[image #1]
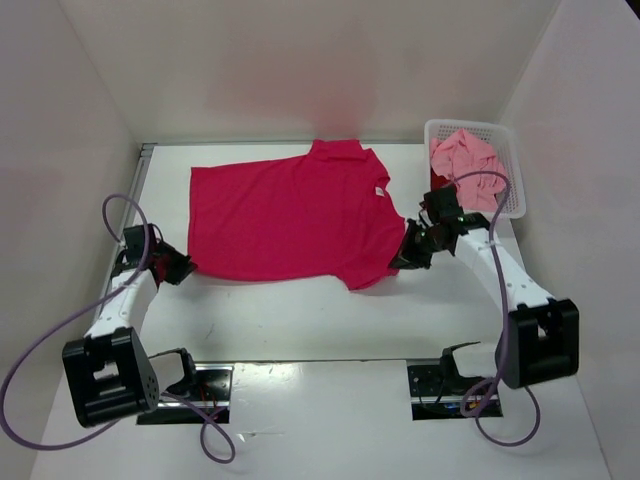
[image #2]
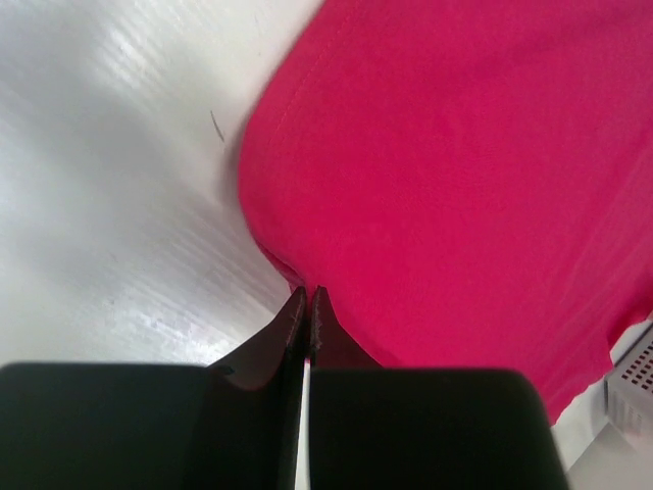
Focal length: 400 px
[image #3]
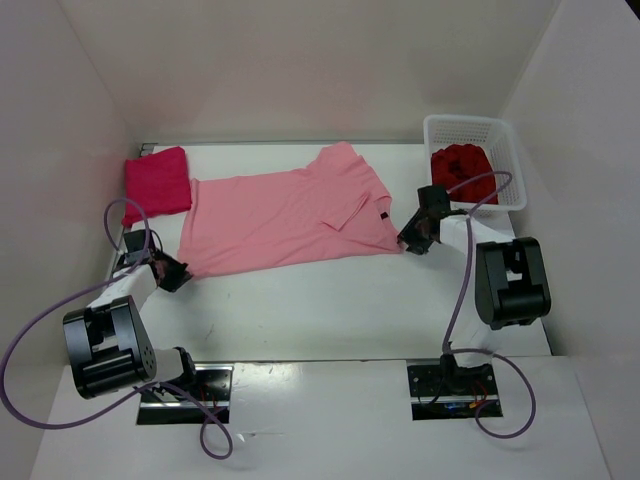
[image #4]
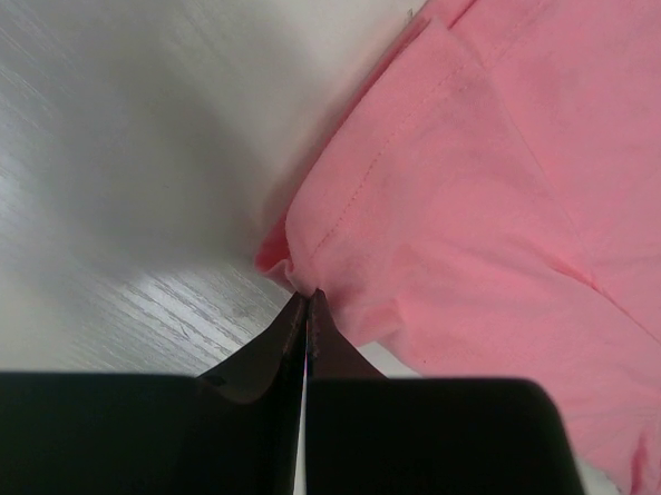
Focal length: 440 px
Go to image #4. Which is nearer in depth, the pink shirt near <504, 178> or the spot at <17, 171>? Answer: The spot at <17, 171>
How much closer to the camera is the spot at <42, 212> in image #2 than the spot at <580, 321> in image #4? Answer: 105 mm
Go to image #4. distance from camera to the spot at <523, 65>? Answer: 155 mm
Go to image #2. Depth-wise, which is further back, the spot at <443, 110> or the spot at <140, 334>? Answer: The spot at <443, 110>
